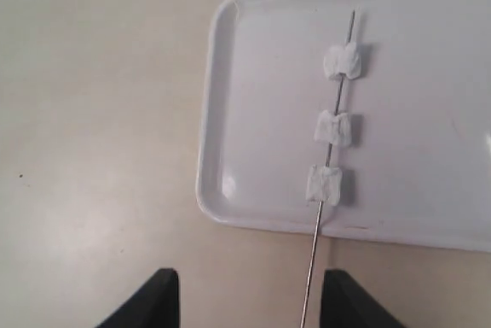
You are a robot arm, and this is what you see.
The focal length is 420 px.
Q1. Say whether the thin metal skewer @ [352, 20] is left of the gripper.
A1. nope

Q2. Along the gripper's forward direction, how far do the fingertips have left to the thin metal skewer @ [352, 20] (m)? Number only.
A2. 0.245

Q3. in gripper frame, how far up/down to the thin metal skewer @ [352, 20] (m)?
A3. 0.078 up

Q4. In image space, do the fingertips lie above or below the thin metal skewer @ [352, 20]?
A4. below

